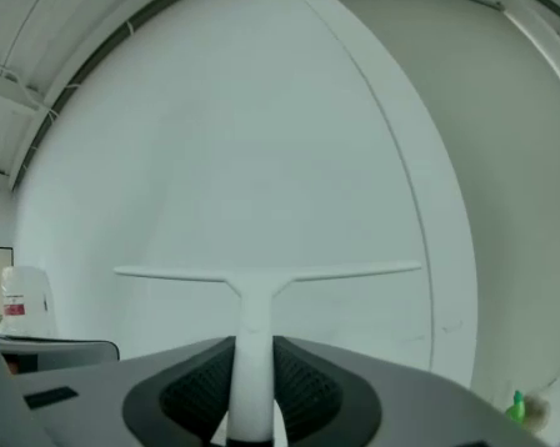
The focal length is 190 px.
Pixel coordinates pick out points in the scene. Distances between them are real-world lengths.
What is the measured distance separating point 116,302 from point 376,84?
83.2cm

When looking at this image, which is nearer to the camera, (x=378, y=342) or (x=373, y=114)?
(x=378, y=342)

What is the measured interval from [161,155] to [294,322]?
1.625 feet

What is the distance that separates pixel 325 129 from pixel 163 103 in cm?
48.7

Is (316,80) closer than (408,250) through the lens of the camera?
No

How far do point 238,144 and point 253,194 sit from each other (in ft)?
0.389

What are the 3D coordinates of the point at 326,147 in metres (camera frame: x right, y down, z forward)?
(0.085, -0.135, 0.328)

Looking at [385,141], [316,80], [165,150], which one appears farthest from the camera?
[165,150]

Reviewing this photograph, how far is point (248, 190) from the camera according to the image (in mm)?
349

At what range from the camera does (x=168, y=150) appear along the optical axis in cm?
41.7

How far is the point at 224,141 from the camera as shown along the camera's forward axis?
38.0 cm

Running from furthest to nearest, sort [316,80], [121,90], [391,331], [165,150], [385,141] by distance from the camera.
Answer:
[121,90]
[165,150]
[316,80]
[385,141]
[391,331]

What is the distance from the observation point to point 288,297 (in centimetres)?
30.3

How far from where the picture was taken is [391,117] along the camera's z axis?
308 mm

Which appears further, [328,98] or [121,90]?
[121,90]

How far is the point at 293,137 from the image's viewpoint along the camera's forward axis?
34.6cm

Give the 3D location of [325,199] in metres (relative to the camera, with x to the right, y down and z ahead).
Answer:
(0.077, -0.041, 0.315)

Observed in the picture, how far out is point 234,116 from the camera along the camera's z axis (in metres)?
0.385

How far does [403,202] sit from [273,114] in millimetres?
294

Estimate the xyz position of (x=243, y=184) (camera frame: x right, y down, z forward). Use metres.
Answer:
(-0.069, -0.076, 0.353)

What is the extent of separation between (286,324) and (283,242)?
14.0 centimetres

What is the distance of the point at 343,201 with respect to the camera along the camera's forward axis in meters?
0.308

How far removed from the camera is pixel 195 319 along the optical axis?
33.1cm
